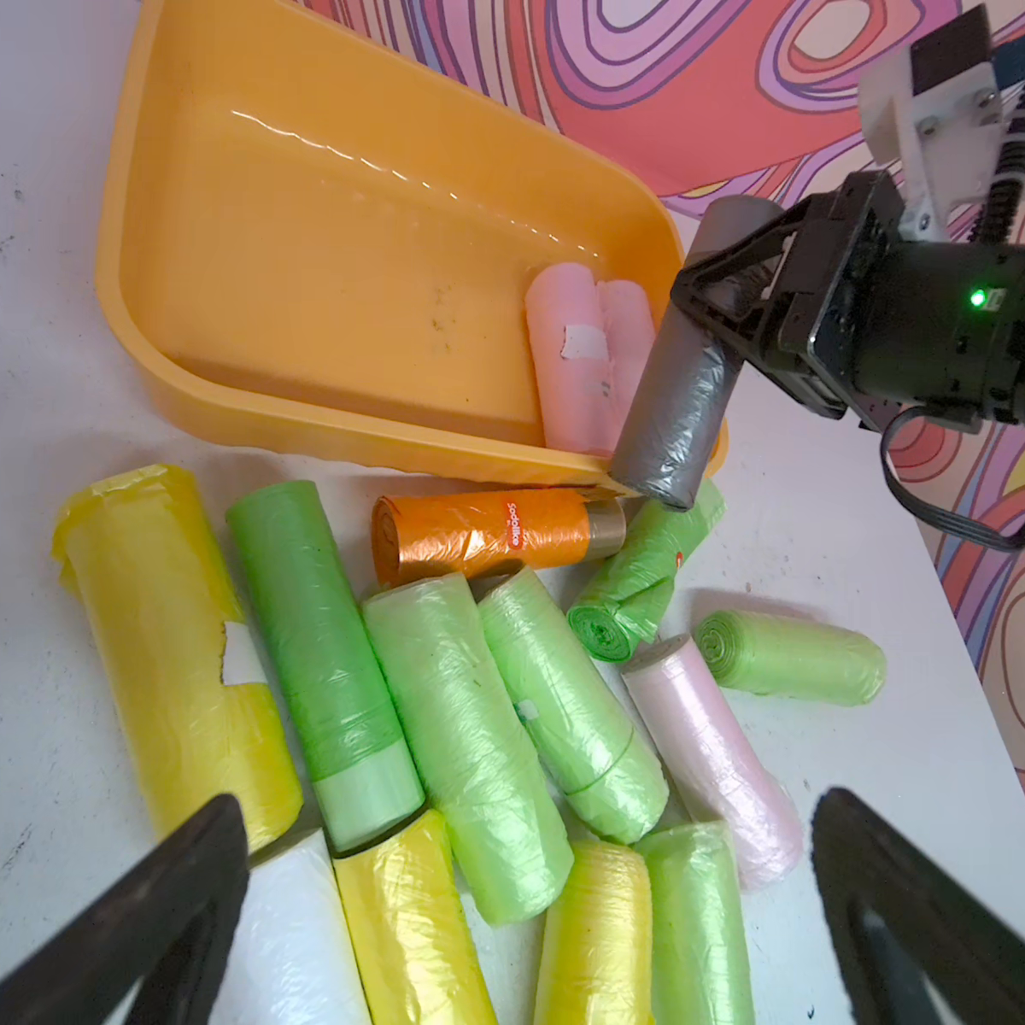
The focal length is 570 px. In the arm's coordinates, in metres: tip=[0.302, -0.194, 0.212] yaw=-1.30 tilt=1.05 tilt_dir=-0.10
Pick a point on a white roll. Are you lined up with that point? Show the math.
White roll: pixel (289, 976)
Where the gripper would land if lowered straight down: (298, 823)
Offset right in the picture ≈ 0.003 m
Offset up in the picture ≈ -0.044 m
Picture right, in the arm's axes = (cos(yaw), sin(yaw)) = (cos(-1.30), sin(-1.30)) = (0.267, -0.964)
Picture up, in the arm's axes = (-sin(yaw), cos(yaw)) = (0.964, 0.267)
Move = offset right · picture right + offset up · picture up = 0.003 · (0.267, -0.964) + (-0.044) · (0.964, 0.267) = (-0.042, -0.015) m
Target = tip + move = (0.302, -0.194) + (-0.042, -0.015) = (0.260, -0.209) m
Distance to move = √((-0.042)² + (-0.015)²) = 0.045 m
Lined up (within 0.02 m)? 0.045 ≥ 0.02, so no
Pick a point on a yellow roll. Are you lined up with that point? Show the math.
Yellow roll: pixel (136, 546)
Where the gripper would land if lowered straight down: (298, 823)
Offset right in the picture ≈ -0.076 m
Offset up in the picture ≈ 0.088 m
Picture right, in the arm's axes = (cos(yaw), sin(yaw)) = (cos(-1.30), sin(-1.30)) = (0.267, -0.964)
Picture up, in the arm's axes = (-sin(yaw), cos(yaw)) = (0.964, 0.267)
Move = offset right · picture right + offset up · picture up = -0.076 · (0.267, -0.964) + 0.088 · (0.964, 0.267) = (0.065, 0.097) m
Target = tip + move = (0.302, -0.194) + (0.065, 0.097) = (0.367, -0.097) m
Distance to move = √(0.065² + 0.097²) = 0.117 m
Lined up (within 0.02 m)? 0.117 ≥ 0.02, so no
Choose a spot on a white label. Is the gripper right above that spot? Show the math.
White label: pixel (243, 670)
Where the gripper would land if lowered straight down: (298, 823)
Offset right in the picture ≈ -0.031 m
Offset up in the picture ≈ 0.049 m
Picture right, in the arm's axes = (cos(yaw), sin(yaw)) = (cos(-1.30), sin(-1.30)) = (0.267, -0.964)
Picture up, in the arm's axes = (-sin(yaw), cos(yaw)) = (0.964, 0.267)
Move = offset right · picture right + offset up · picture up = -0.031 · (0.267, -0.964) + 0.049 · (0.964, 0.267) = (0.039, 0.043) m
Target = tip + move = (0.302, -0.194) + (0.039, 0.043) = (0.341, -0.151) m
Distance to move = √(0.039² + 0.043²) = 0.058 m
Lined up (within 0.02 m)? 0.058 ≥ 0.02, so no
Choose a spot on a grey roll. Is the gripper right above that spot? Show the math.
Grey roll: pixel (676, 411)
Where the gripper would land if lowered straight down: (298, 823)
Offset right in the picture ≈ 0.135 m
Offset up in the picture ≈ 0.171 m
Picture right, in the arm's axes = (cos(yaw), sin(yaw)) = (cos(-1.30), sin(-1.30)) = (0.267, -0.964)
Picture up, in the arm's axes = (-sin(yaw), cos(yaw)) = (0.964, 0.267)
Move = offset right · picture right + offset up · picture up = 0.135 · (0.267, -0.964) + 0.171 · (0.964, 0.267) = (0.201, -0.084) m
Target = tip + move = (0.302, -0.194) + (0.201, -0.084) = (0.503, -0.278) m
Distance to move = √(0.201² + (-0.084)²) = 0.218 m
Lined up (within 0.02 m)? 0.218 ≥ 0.02, so no
